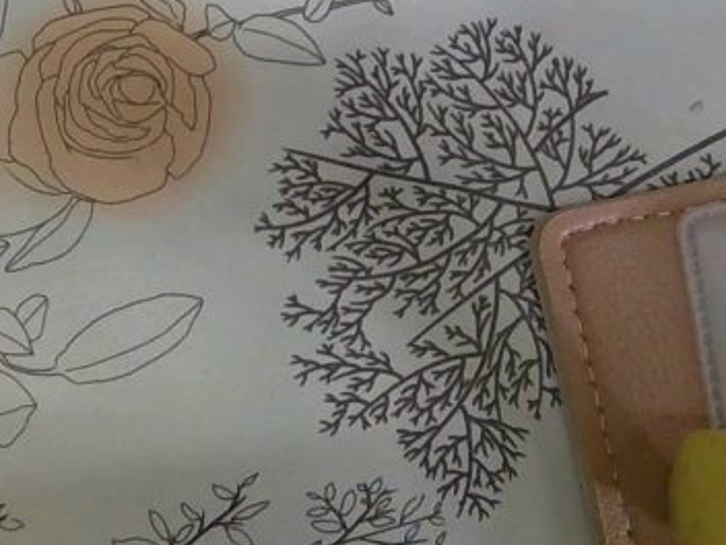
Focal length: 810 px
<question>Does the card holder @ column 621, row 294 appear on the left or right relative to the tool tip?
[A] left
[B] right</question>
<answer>[B]</answer>
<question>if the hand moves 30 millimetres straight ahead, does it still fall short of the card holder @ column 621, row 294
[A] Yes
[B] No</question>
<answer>[B]</answer>
